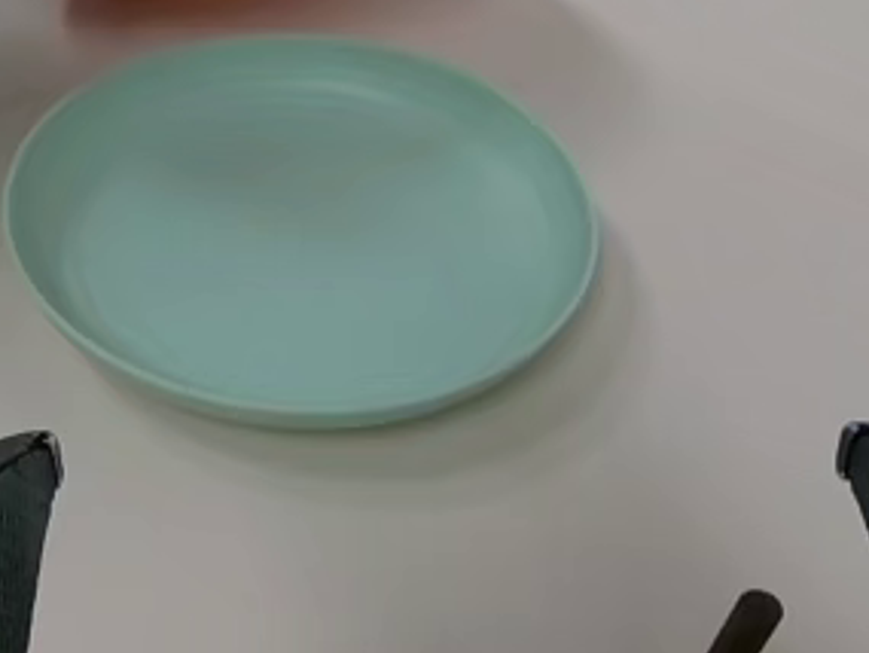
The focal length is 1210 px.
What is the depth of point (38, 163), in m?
0.389
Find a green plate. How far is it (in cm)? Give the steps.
Location: (330, 233)
Edge pixels: (7, 231), (599, 231)
Apparent size = 599 - 7 = 592 px
Physical size: about 18.8 cm
Depth = focal length * physical size / apparent size = 1210 * 18.8 / 592 = 38.4 cm
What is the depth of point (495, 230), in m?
0.405
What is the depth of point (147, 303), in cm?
36.9
